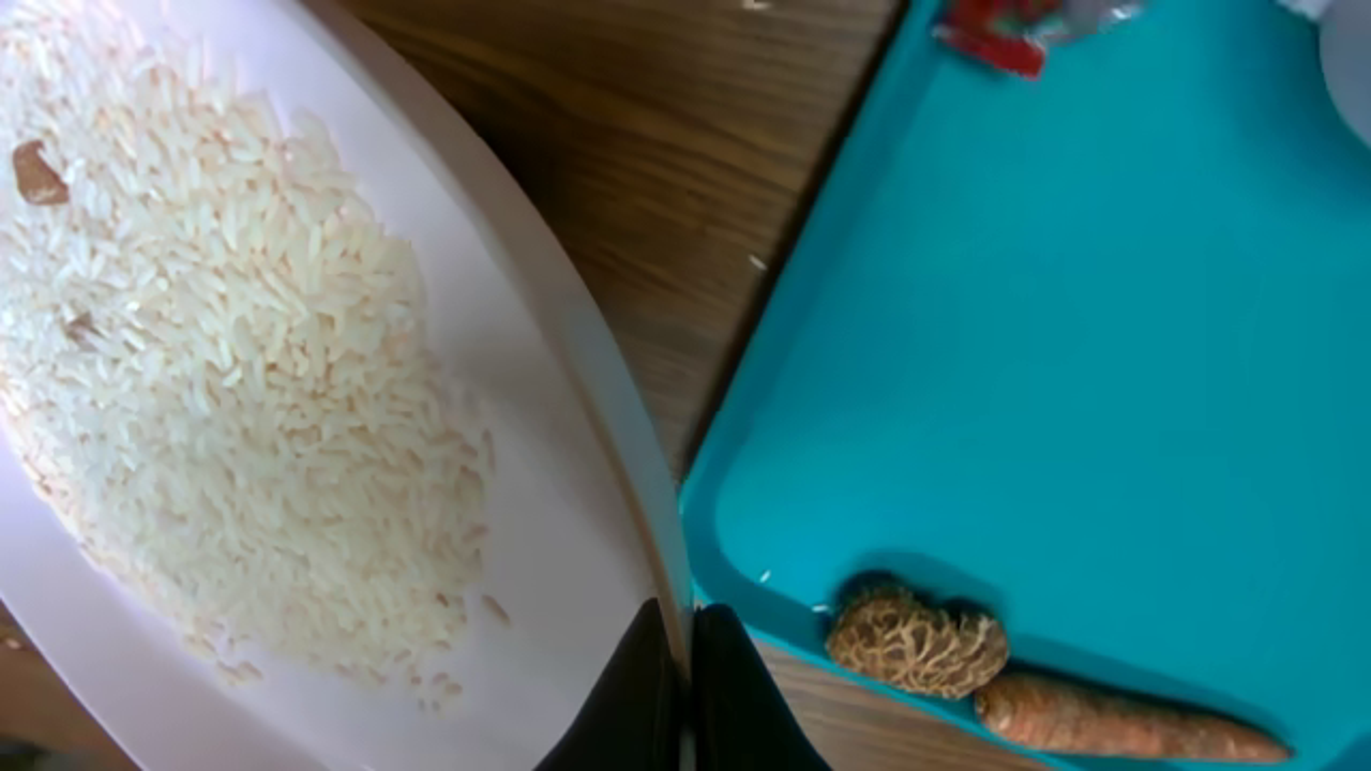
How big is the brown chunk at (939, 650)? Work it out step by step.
Actual size ≈ 6.4 cm
Endpoints: (835, 617), (1000, 670)
Size in pixels = √((1000 − 835)² + (670 − 617)²) = 173 px
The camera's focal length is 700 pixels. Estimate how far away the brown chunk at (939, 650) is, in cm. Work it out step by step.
Depth = focal length × actual size / size in pixels = 700 × 6.4 / 173 = 25.9 cm
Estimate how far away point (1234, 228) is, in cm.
21.4
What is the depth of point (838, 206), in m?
0.23
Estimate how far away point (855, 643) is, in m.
0.26
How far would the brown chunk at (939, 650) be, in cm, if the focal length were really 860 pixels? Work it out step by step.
Depth = focal length × actual size / size in pixels = 860 × 6.4 / 173 = 31.8 cm
